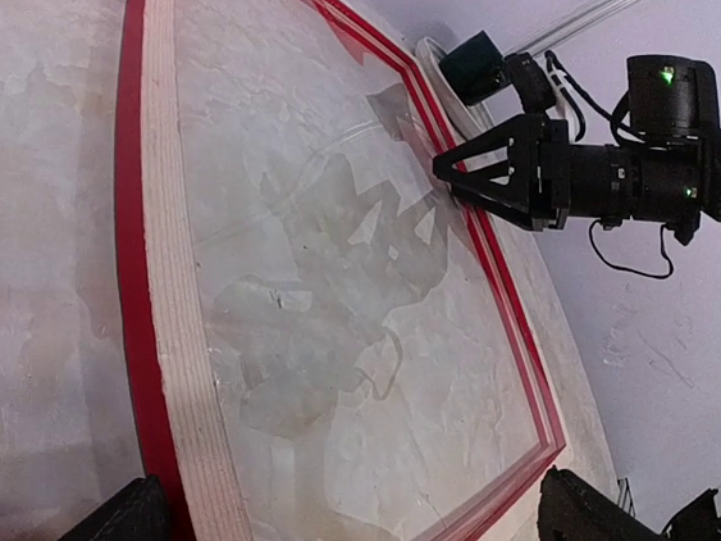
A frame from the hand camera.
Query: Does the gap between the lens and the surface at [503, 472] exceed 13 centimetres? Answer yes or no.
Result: Yes.
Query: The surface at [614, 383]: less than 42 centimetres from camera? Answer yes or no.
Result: No.
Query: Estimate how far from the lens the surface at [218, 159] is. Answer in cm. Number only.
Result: 18.0
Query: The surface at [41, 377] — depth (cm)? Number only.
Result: 9.2
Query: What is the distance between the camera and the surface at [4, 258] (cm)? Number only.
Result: 9.5
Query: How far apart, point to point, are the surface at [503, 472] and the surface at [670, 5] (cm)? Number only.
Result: 81.0
